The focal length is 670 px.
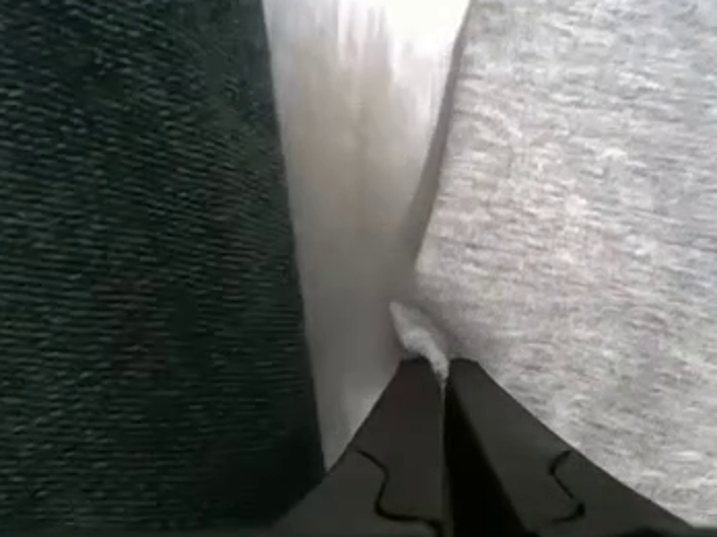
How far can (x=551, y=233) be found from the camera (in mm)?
112

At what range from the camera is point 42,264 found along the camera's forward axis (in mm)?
87

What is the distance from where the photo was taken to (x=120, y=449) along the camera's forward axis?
0.092 meters

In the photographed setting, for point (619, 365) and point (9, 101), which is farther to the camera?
point (619, 365)

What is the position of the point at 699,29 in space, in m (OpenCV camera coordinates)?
(0.057, -0.040, 0.110)

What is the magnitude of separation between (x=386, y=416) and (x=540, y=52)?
0.066m

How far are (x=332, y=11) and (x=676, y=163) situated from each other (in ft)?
0.207

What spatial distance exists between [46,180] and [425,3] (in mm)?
64

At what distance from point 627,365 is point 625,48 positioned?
0.054m

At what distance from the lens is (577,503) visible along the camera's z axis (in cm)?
6.1

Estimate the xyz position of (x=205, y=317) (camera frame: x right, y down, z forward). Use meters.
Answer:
(-0.022, 0.007, 0.097)

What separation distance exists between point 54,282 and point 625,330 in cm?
9.1

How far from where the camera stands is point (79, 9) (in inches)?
3.41

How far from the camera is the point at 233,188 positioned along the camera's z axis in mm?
99

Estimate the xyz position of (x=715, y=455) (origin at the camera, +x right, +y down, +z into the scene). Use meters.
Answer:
(0.065, 0.034, 0.119)

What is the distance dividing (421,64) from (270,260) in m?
0.041

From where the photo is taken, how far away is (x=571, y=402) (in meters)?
0.117

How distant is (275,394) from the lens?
4.11 inches

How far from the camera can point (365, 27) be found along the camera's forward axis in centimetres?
10.8
